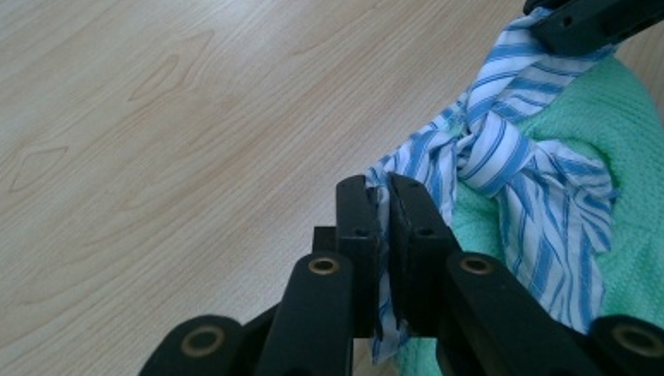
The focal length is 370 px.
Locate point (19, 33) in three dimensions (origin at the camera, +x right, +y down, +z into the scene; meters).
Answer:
(-0.182, -0.090, 0.219)

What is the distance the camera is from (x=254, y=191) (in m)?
0.17

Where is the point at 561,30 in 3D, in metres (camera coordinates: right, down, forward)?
(0.074, -0.051, 0.118)

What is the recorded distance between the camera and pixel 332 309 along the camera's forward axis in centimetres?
6.0

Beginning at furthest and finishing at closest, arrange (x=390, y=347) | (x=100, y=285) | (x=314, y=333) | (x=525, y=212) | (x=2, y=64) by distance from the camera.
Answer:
(x=2, y=64), (x=100, y=285), (x=525, y=212), (x=390, y=347), (x=314, y=333)

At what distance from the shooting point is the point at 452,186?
9.7cm

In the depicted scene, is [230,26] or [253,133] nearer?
[253,133]

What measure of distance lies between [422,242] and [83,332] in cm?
15.0

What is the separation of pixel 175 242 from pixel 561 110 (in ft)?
0.53

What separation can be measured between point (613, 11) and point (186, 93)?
18.4 centimetres

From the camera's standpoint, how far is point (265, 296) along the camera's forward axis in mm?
155

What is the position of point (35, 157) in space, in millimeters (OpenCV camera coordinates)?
(-147, -15, 185)

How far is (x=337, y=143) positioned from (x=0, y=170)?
0.538ft

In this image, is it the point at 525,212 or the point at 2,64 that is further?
the point at 2,64

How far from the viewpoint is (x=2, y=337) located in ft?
0.50

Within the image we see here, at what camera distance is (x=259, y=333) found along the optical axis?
2.60 inches

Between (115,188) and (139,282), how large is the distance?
0.05 meters

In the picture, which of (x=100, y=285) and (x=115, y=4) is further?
(x=115, y=4)

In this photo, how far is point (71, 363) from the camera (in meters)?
0.15

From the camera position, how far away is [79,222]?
170 mm

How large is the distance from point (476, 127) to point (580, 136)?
4.7 centimetres

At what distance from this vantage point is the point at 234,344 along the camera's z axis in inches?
2.24

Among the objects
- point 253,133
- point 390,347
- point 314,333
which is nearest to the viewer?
point 314,333
